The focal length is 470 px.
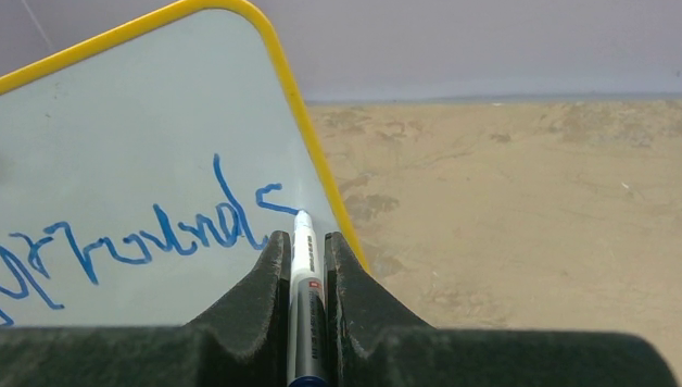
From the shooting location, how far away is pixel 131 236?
21.8cm

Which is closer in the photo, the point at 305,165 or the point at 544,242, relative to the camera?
the point at 305,165

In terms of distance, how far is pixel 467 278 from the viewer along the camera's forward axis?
16.64 inches

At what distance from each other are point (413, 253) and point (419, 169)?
0.395ft

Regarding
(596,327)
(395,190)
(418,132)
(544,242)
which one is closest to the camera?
(596,327)

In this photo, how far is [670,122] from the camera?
51.8 centimetres

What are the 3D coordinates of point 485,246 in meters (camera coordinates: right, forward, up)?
(0.134, 0.445, -0.049)

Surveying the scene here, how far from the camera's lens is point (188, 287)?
0.756 feet

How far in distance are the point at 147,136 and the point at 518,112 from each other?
0.487 metres

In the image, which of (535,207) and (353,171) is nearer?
(535,207)

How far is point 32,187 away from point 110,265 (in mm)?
50

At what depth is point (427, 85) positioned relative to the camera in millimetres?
656

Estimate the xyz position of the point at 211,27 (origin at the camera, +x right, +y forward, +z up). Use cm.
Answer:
(-5.1, 18.3, 6.5)

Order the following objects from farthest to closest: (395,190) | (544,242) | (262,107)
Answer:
1. (395,190)
2. (544,242)
3. (262,107)

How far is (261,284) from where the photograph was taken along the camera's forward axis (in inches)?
4.00

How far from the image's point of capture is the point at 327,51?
25.99 inches

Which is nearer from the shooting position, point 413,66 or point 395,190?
point 395,190

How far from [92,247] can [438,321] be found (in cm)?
28.0

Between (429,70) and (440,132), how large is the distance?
11.1 centimetres

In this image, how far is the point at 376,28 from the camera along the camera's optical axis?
620mm

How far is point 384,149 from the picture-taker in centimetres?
57.5

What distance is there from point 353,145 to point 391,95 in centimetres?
13.0

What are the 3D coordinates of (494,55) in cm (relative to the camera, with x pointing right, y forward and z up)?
(19.4, 60.6, 17.4)
